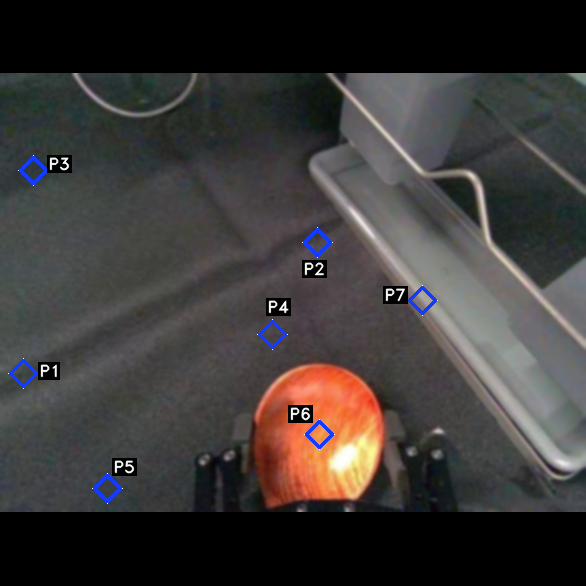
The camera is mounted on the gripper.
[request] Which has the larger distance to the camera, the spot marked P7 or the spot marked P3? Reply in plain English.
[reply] The spot marked P3 is farther.
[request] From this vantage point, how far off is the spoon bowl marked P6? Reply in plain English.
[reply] Somewhere near 18.4 centimetres.
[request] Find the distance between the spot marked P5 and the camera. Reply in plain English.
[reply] Looks like 18.5 centimetres.
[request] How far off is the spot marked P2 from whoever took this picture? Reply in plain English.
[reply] It's about 26.1 centimetres away.
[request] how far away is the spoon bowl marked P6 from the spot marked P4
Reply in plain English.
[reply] I'd say 6.9 centimetres.
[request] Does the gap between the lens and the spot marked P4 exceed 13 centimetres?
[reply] yes
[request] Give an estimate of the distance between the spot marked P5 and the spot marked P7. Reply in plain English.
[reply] Somewhere around 20.6 centimetres.
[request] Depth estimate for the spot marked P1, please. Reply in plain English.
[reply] I'd say 21.4 centimetres.
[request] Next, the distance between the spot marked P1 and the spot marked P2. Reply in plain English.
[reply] I get 20.3 centimetres.
